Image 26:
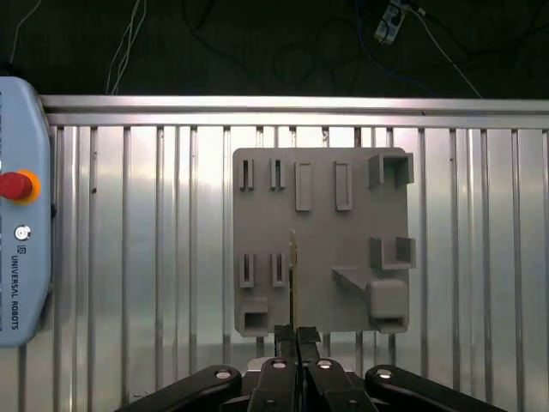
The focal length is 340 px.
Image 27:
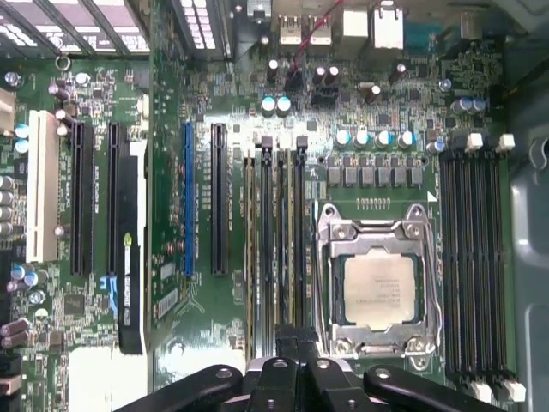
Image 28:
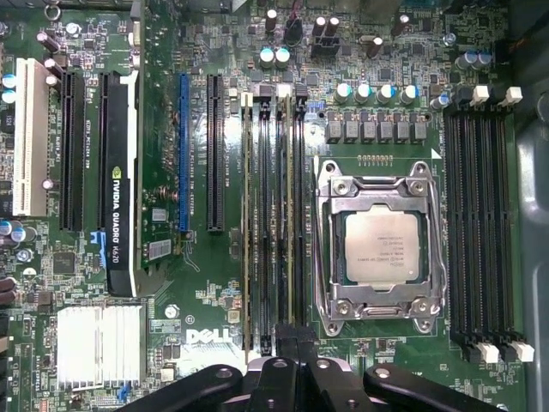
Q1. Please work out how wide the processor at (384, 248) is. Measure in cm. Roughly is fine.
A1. 4 cm

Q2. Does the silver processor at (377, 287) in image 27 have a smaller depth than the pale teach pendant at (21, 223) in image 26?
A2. yes

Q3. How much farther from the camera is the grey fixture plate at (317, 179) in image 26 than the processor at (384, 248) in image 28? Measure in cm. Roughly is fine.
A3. 21 cm

